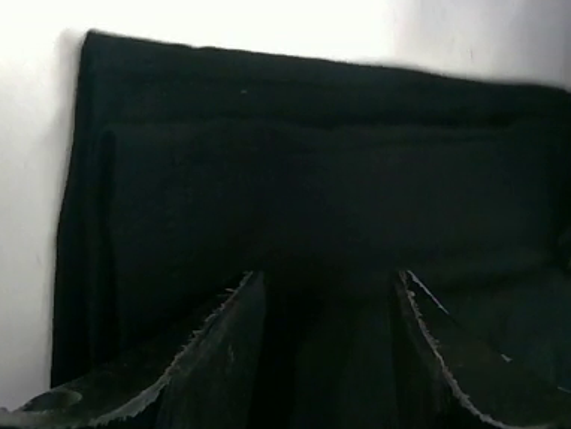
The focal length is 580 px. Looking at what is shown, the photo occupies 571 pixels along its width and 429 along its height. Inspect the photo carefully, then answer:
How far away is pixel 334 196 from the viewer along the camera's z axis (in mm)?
162

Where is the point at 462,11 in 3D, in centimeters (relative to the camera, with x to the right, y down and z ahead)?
(5.6, -6.4, 17.6)

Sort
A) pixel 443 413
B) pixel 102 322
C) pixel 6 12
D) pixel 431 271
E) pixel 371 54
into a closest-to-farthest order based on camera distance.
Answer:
pixel 443 413
pixel 6 12
pixel 102 322
pixel 371 54
pixel 431 271

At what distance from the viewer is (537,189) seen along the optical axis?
0.206 m

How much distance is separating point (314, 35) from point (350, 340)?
8.6 cm

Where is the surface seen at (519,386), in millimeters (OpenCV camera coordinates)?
(31, 23, 75)

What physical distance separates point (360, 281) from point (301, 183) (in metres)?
0.036

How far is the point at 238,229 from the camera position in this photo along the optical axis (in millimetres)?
150

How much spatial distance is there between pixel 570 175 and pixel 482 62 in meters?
0.066

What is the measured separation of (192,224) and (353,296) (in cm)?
5.4

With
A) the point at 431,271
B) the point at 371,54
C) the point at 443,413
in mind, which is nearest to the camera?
the point at 443,413

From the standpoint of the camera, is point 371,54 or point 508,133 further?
point 508,133

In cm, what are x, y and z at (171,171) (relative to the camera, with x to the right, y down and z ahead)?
(-2.6, -1.0, 14.0)

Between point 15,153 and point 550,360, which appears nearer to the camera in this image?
point 15,153

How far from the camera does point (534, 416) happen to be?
0.039m

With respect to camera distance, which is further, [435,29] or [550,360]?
[550,360]

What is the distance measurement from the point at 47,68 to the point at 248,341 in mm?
72

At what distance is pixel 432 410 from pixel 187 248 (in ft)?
0.270

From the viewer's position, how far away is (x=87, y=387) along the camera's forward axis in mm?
81

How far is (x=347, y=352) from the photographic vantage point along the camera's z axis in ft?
0.558

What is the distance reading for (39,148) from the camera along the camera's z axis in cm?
12.4

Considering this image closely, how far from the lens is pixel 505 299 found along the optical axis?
0.663ft

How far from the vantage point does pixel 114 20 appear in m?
0.126
